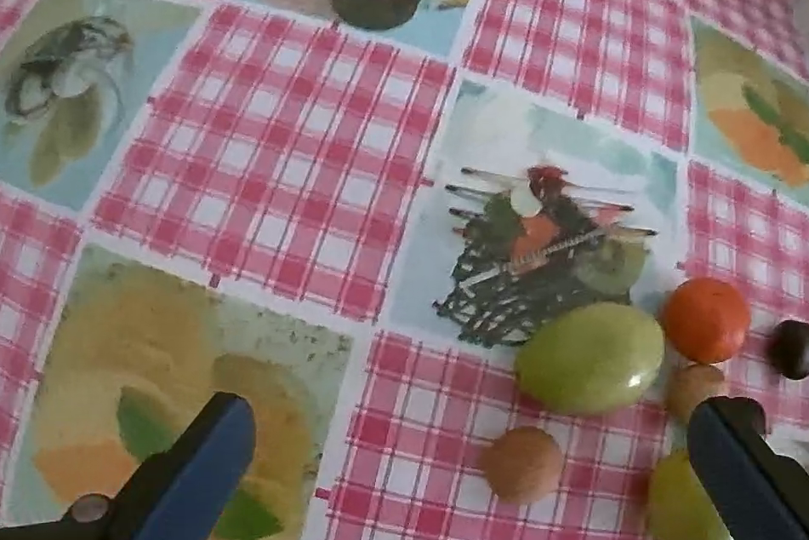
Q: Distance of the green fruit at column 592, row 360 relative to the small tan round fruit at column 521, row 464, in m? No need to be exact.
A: Approximately 0.04 m.
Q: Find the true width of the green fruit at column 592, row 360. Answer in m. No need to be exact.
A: Around 0.04 m across.
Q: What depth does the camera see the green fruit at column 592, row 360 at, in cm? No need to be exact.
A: Depth: 16 cm.
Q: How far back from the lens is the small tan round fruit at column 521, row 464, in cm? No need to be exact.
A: 16 cm or so.
